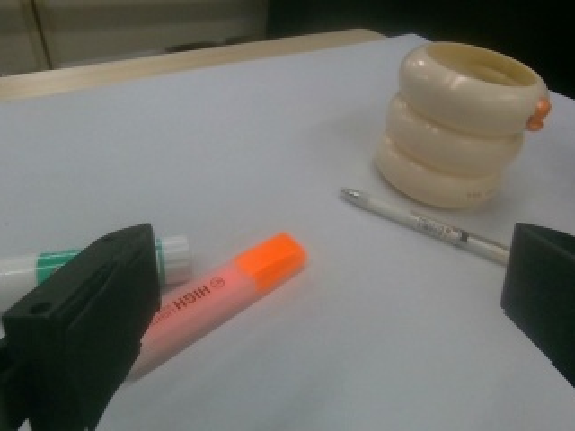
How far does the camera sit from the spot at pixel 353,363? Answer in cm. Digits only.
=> 19.7
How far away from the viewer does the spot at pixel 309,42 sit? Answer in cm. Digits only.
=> 61.5
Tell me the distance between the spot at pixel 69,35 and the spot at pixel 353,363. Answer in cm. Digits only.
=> 148.9
